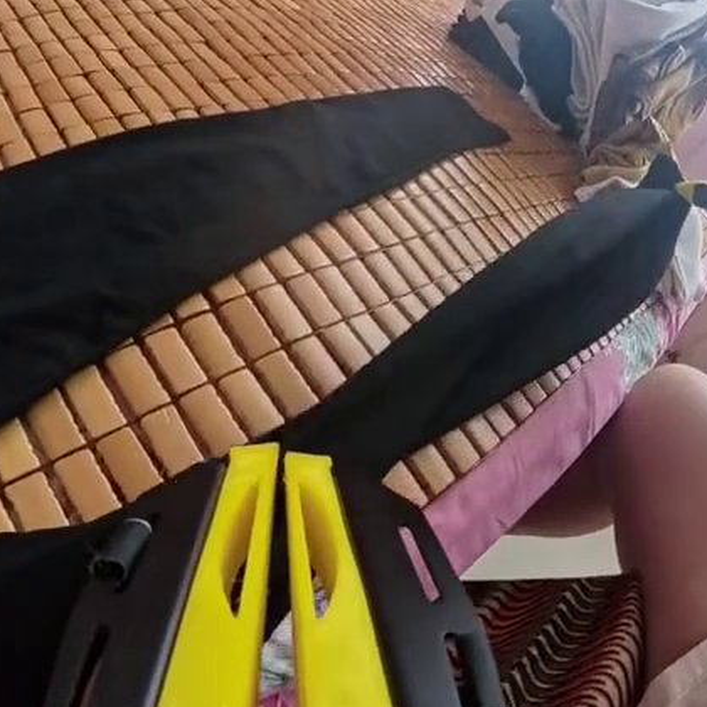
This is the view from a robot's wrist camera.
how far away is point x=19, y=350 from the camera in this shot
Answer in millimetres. Looks like 201 mm.
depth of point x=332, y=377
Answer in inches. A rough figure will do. Depth: 11 in.
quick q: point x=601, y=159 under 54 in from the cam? Yep.
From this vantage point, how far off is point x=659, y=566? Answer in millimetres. Depth: 328 mm.
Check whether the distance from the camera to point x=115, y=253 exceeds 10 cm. Yep.
